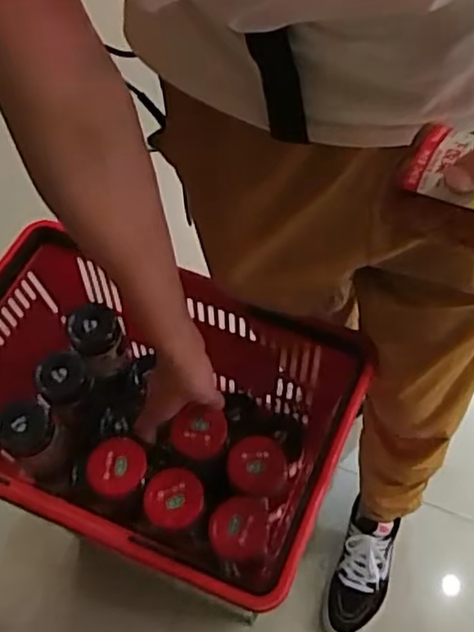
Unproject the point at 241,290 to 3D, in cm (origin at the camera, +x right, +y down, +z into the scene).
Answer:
(0.6, -2.6, 65.0)

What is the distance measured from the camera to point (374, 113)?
0.45 meters

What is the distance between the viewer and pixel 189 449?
30.16 inches

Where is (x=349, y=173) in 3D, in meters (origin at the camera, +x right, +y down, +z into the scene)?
(0.096, -0.120, 0.541)

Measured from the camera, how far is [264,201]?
56.5 cm

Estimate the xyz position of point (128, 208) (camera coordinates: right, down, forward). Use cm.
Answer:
(-8.0, -8.1, 49.3)

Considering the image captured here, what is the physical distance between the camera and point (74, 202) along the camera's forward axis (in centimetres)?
47.0

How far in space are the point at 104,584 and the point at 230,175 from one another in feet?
3.06

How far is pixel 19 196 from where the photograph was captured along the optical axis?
7.254ft

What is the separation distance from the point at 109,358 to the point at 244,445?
23.4 cm

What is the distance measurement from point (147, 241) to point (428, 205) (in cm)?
24.2

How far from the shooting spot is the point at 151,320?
59.5 cm

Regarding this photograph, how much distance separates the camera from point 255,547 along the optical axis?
2.316 feet

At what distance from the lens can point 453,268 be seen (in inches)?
22.22

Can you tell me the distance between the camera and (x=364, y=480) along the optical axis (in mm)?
1068

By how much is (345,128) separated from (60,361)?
49.7cm

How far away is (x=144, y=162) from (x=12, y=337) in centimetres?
45.3
